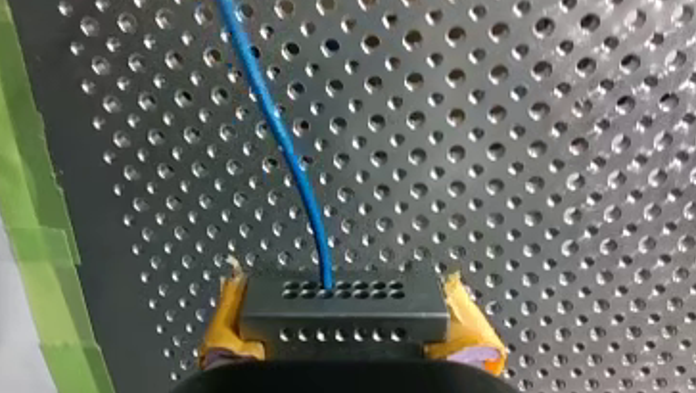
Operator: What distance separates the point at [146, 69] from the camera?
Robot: 29.8 cm
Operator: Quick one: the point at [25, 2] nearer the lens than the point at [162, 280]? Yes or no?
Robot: yes
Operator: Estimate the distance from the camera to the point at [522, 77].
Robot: 28.5 cm
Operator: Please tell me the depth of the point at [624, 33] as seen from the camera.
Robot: 27.3 cm
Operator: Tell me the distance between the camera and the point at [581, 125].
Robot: 29.3 cm
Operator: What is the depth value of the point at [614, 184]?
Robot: 30.7 cm
